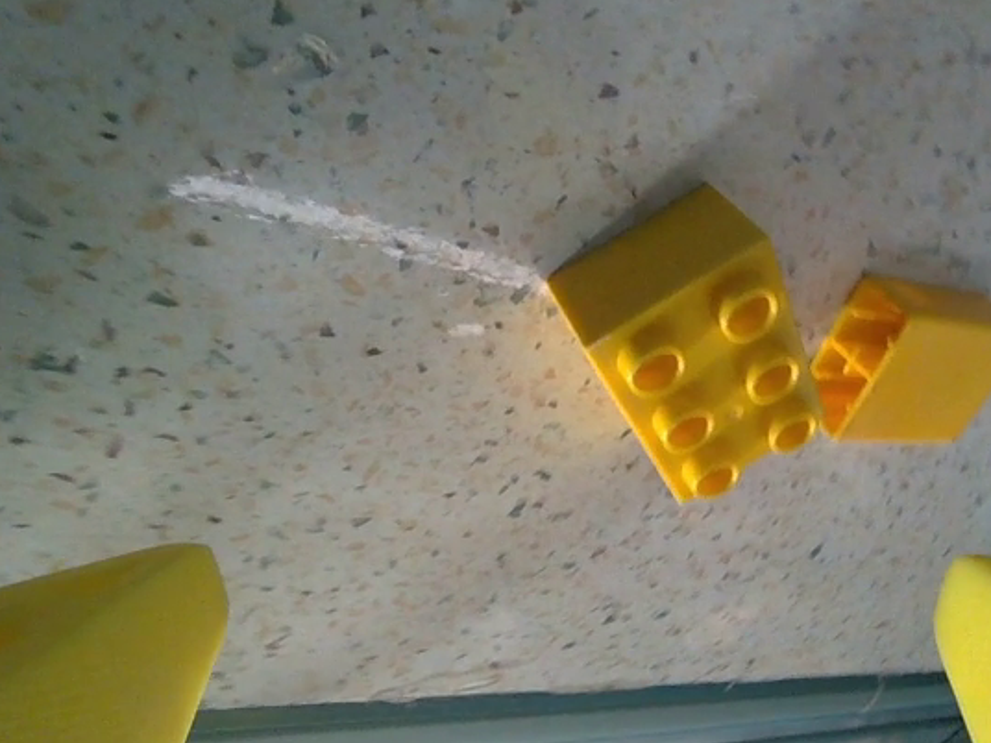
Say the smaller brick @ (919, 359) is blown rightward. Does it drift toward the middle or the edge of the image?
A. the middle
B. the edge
B
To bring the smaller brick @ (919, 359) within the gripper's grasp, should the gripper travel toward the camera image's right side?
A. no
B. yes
B
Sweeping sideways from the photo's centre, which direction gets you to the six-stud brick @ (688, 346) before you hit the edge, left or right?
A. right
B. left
A
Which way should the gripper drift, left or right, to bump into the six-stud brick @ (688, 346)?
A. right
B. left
A
